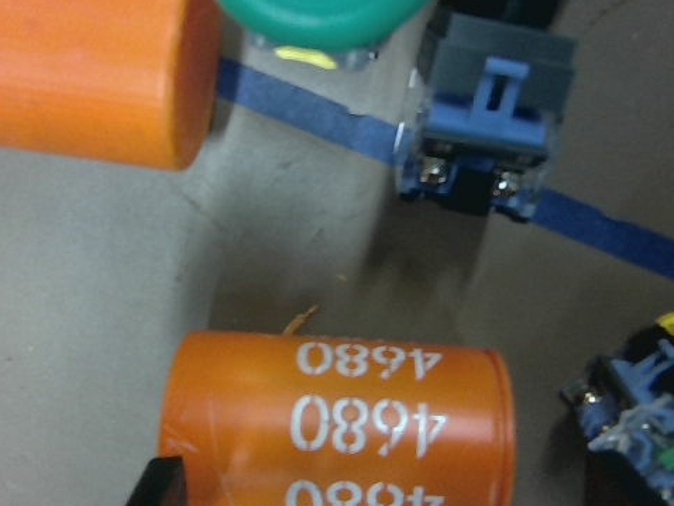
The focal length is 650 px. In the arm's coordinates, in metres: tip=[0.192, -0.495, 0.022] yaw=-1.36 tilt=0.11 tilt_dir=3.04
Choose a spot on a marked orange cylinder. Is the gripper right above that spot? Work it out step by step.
Marked orange cylinder: at (339, 436)
Where the gripper would land: (378, 468)
Offset right in the image ≈ -0.008 m
Offset up in the image ≈ 0.018 m
Image right, in the arm's axes = (cos(yaw), sin(yaw)) = (cos(-1.36), sin(-1.36)) = (0.209, -0.978)
Image up, in the arm's axes = (-sin(yaw), cos(yaw)) = (0.978, 0.209)
Move = offset right × image right + offset up × image up = -0.008 × (0.209, -0.978) + 0.018 × (0.978, 0.209) = (0.016, 0.012) m
New position = tip + move = (0.192, -0.495) + (0.016, 0.012) = (0.208, -0.483) m
Length of the move = √(0.016² + 0.012²) = 0.02000 m
Lined up (within 0.02 m)? 0.02000 ≥ 0.02, so no
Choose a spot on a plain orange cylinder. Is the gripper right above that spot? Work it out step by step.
Plain orange cylinder: at (28, 40)
Where the gripper would land: (378, 468)
Offset right in the image ≈ -0.067 m
Offset up in the image ≈ 0.101 m
Image right, in the arm's axes = (cos(yaw), sin(yaw)) = (cos(-1.36), sin(-1.36)) = (0.209, -0.978)
Image up, in the arm's axes = (-sin(yaw), cos(yaw)) = (0.978, 0.209)
Move = offset right × image right + offset up × image up = -0.067 × (0.209, -0.978) + 0.101 × (0.978, 0.209) = (0.085, 0.087) m
New position = tip + move = (0.192, -0.495) + (0.085, 0.087) = (0.277, -0.408) m
Length of the move = √(0.085² + 0.087²) = 0.122 m
Lined up (within 0.02 m)? 0.122 ≥ 0.02, so no
